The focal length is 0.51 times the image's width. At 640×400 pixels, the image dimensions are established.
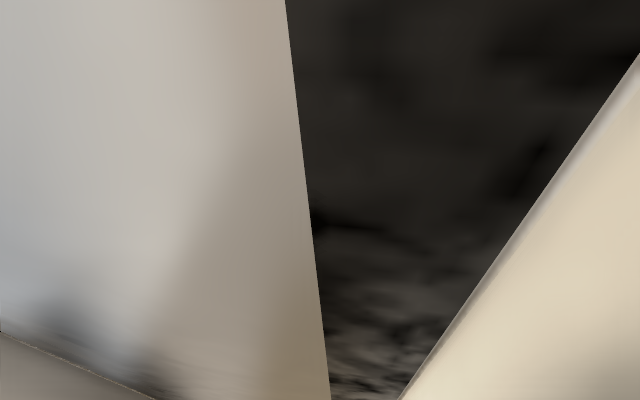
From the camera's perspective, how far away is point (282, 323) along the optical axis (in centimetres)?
14.6

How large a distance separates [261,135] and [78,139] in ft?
0.14

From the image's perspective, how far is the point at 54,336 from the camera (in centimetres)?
24.8

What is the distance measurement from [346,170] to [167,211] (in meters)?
0.05

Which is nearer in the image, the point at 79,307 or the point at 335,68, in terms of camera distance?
the point at 335,68

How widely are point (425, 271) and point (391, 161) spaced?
4.3cm

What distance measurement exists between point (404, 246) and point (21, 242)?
0.442 feet

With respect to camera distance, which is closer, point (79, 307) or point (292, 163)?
point (292, 163)

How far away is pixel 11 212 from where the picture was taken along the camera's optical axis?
0.346 ft

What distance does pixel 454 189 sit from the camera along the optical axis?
6.7cm

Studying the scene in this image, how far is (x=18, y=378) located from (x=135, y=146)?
13.46 inches

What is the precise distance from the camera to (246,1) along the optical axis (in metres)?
0.05

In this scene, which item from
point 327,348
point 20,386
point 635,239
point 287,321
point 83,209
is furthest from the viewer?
point 20,386

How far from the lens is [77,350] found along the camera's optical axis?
278 mm

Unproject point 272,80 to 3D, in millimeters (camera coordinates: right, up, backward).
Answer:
(-8, 19, -55)

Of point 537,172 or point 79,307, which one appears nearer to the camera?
point 537,172

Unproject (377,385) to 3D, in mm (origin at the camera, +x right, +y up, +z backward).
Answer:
(35, -114, -207)

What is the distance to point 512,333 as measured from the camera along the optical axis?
0.07m

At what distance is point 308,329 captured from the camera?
0.482 ft

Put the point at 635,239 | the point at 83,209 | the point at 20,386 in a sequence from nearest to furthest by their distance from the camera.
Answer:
the point at 635,239, the point at 83,209, the point at 20,386

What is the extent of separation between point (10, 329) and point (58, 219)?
23.1cm

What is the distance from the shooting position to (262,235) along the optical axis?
9.3 cm

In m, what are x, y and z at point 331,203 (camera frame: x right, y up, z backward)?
(0.003, -0.001, -0.077)
